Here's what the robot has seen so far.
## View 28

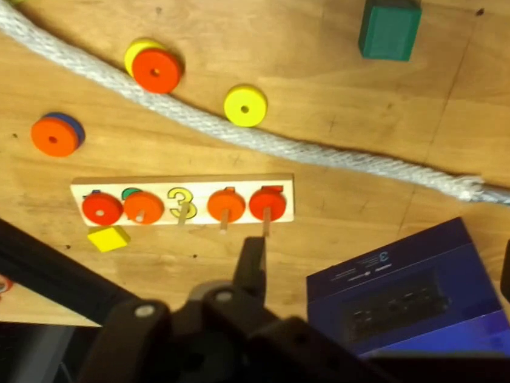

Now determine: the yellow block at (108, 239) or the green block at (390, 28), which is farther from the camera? yellow block
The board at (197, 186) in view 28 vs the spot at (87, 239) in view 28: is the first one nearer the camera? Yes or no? Yes
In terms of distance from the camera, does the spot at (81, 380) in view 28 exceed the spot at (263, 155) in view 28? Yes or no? No
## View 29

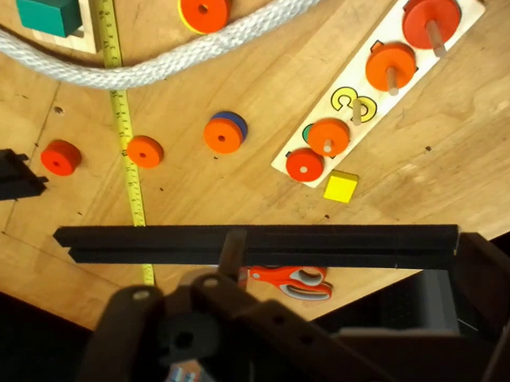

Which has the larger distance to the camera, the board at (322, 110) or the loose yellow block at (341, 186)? loose yellow block
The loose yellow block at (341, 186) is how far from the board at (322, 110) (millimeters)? 93
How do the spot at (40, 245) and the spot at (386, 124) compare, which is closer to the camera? spot at (386, 124)
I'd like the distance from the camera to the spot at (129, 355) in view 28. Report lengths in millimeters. 95
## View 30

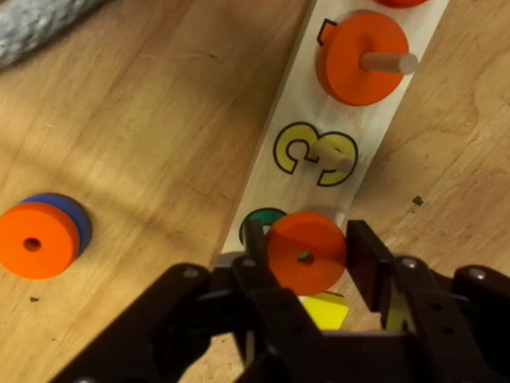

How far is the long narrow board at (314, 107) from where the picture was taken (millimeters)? 178
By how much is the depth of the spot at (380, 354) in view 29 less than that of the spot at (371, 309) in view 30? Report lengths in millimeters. 57
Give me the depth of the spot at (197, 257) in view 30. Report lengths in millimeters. 208
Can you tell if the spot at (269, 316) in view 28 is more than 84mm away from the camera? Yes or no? Yes
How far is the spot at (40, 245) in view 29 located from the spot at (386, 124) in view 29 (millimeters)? 550
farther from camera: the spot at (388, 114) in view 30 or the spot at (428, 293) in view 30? spot at (388, 114) in view 30
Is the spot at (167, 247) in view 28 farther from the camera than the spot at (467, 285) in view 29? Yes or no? Yes
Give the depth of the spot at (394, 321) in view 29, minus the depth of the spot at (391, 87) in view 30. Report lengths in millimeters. 708
